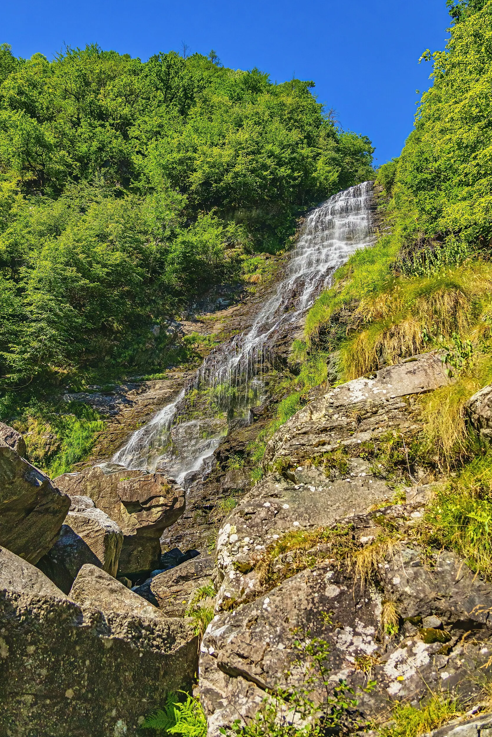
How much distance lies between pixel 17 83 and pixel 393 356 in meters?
34.4

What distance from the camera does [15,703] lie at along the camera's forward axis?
3.62m

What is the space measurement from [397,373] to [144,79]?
118 ft

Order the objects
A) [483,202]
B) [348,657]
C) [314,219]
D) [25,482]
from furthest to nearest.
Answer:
[314,219] → [483,202] → [25,482] → [348,657]

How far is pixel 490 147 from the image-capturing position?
8.77 meters

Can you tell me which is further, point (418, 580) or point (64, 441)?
point (64, 441)

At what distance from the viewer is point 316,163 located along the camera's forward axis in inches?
1254

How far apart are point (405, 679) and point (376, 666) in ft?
0.72

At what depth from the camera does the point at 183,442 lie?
15.1m

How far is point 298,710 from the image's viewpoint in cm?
354

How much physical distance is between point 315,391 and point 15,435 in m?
5.09

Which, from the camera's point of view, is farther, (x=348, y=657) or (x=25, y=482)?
(x=25, y=482)

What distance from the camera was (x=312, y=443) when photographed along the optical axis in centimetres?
602

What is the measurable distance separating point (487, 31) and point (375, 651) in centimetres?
1220

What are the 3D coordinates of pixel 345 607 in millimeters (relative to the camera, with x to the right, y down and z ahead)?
(788, 1905, 4063)

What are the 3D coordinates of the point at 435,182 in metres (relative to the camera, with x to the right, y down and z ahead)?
(5.07, -4.99, 13.08)

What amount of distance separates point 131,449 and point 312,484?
11282 millimetres

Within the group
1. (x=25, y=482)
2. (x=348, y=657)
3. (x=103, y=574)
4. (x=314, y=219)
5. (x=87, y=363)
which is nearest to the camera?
(x=348, y=657)

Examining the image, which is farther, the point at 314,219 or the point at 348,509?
the point at 314,219

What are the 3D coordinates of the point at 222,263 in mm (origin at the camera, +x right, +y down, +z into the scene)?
(-1223, -5445, 25006)

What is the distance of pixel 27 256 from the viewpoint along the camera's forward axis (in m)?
20.6

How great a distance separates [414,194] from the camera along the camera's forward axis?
13441mm

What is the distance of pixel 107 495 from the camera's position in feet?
32.8
